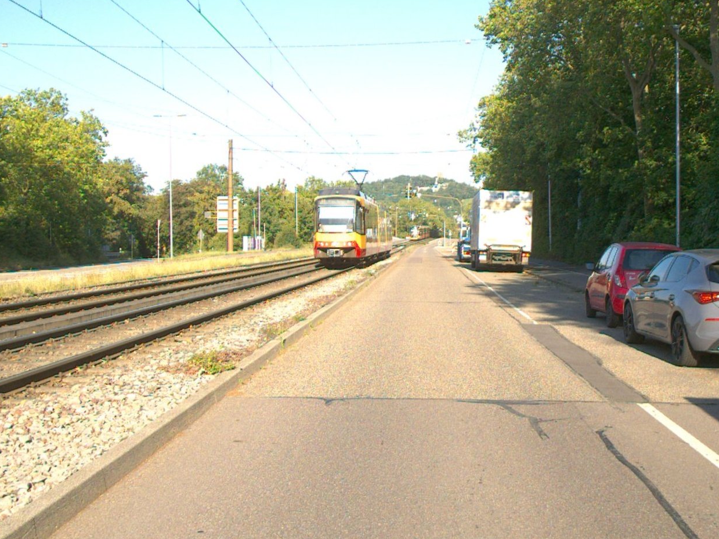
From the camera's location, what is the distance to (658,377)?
10737 mm

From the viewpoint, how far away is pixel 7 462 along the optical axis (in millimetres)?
6085

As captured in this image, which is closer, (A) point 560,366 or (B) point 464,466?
(B) point 464,466

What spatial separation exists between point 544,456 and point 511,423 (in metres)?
1.09

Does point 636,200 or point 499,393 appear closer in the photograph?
point 499,393

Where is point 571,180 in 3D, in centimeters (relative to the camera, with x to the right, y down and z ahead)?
(1227, -493, 5354)

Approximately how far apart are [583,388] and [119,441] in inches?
199

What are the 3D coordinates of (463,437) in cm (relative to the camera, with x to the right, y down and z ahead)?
(81, 125, 731)

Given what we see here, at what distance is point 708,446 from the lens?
7049mm

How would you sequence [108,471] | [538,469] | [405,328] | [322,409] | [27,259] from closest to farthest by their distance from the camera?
[108,471]
[538,469]
[322,409]
[405,328]
[27,259]

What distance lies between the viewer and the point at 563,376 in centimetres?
1057

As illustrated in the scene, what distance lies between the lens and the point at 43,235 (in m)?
72.1

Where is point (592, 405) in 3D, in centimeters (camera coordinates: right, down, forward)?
(217, 121, 867)

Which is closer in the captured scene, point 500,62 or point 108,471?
point 108,471

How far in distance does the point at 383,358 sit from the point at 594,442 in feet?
16.9

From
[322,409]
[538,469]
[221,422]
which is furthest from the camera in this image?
[322,409]

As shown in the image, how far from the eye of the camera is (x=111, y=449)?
6.28m

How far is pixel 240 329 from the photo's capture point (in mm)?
14945

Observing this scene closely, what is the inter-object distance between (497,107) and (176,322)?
58111mm

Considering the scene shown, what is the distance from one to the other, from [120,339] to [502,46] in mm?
39273

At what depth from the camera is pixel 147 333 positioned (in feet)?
49.2

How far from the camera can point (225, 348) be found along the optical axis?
11.8 metres

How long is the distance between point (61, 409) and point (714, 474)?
16.1 ft
